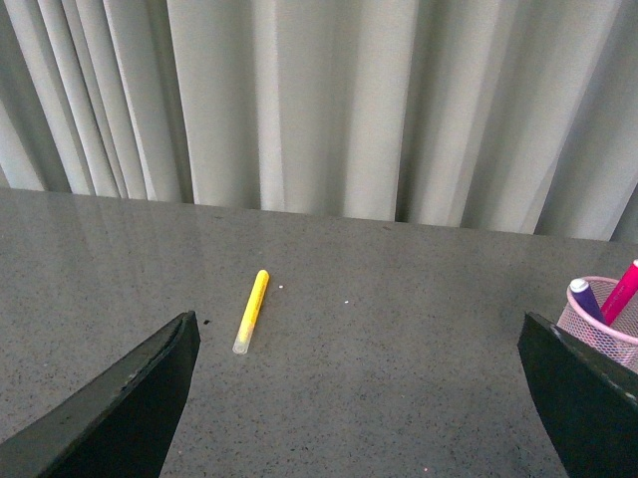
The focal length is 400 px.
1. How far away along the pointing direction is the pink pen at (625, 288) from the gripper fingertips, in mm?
~205 mm
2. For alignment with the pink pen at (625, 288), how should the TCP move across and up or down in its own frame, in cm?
Right: 26.3 cm / down: 13.8 cm
